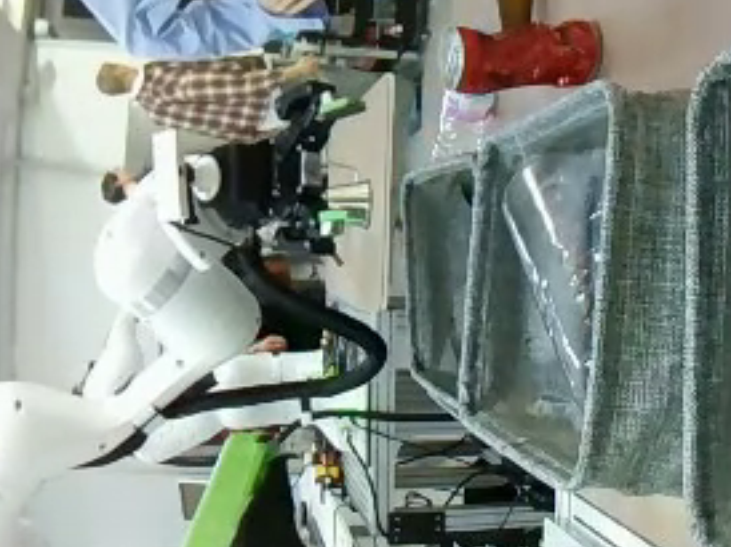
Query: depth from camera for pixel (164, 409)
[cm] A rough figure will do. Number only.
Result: 97
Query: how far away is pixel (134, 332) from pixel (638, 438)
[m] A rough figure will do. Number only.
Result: 0.60
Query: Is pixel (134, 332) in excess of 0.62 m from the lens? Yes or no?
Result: Yes.
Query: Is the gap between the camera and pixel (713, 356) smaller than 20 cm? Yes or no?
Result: No.
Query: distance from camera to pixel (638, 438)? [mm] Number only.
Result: 464
